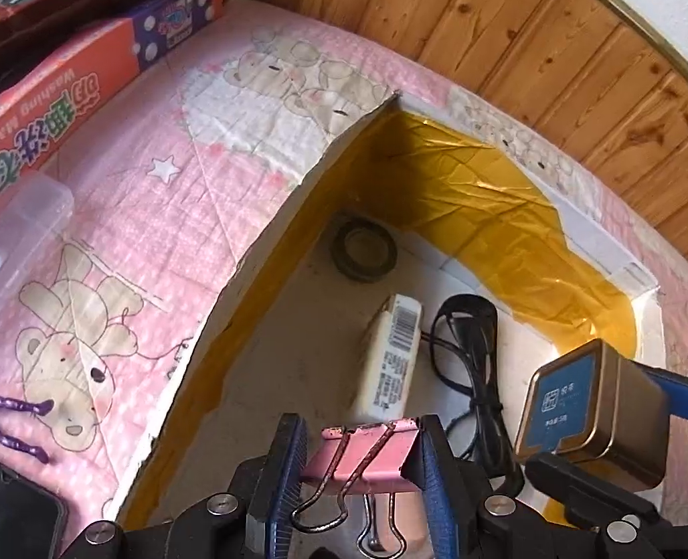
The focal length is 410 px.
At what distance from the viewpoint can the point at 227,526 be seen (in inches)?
2.59

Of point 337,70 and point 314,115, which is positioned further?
point 337,70

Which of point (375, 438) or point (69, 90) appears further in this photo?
point (69, 90)

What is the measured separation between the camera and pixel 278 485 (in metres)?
0.08

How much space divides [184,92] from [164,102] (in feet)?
0.07

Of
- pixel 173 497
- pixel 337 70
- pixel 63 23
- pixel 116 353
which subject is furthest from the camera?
pixel 337 70

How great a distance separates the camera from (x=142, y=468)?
0.334 feet

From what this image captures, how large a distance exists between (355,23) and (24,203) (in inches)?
17.52

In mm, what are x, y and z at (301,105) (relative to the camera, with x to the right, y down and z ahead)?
(-41, -167, 371)

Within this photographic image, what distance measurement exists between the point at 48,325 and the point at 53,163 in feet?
0.47

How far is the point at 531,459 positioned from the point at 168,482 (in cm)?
17.5

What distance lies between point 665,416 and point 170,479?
9.42 inches

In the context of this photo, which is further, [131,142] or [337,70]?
[337,70]

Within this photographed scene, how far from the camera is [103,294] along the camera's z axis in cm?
23.2

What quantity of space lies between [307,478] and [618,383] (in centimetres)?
11.6

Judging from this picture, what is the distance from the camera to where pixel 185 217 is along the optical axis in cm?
27.6

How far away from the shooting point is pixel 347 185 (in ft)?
0.90

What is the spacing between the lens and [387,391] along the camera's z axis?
20.2 cm

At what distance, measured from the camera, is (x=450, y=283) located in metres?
0.31

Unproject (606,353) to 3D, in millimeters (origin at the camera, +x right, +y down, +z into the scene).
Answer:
(98, 25, 130)

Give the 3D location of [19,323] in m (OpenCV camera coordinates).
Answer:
(-0.207, 0.022, 0.203)

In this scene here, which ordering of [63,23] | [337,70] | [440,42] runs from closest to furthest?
[63,23], [337,70], [440,42]

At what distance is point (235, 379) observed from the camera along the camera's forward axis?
231 mm
